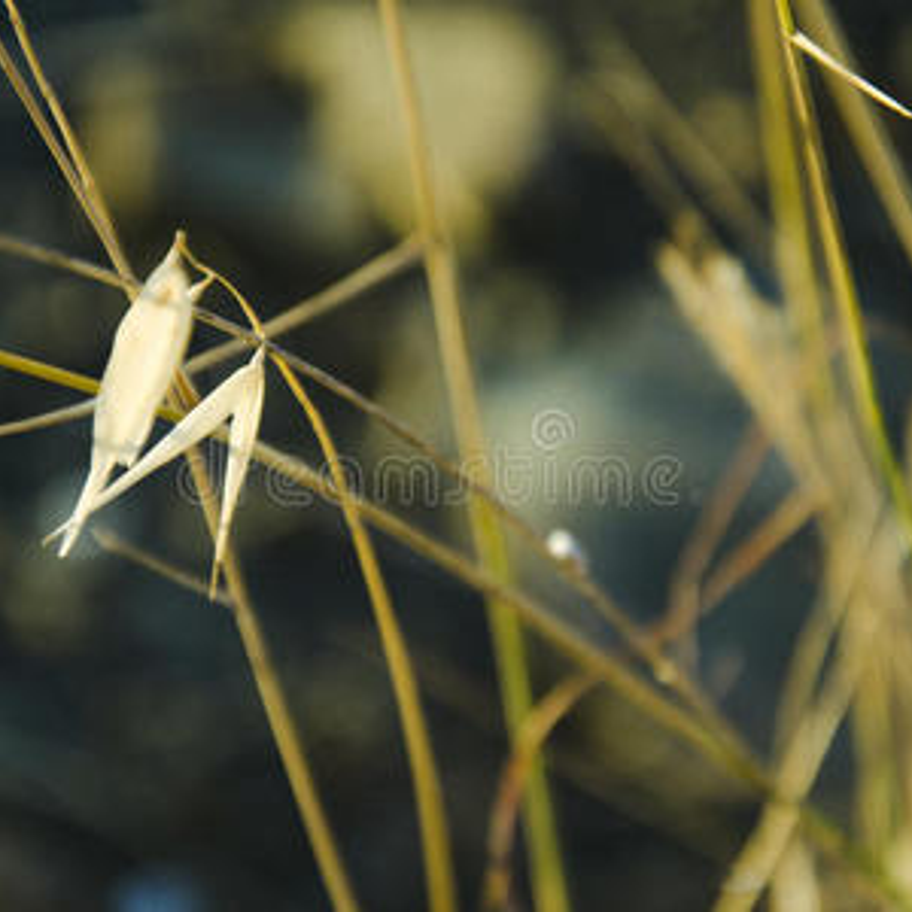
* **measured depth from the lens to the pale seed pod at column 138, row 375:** 0.111 metres
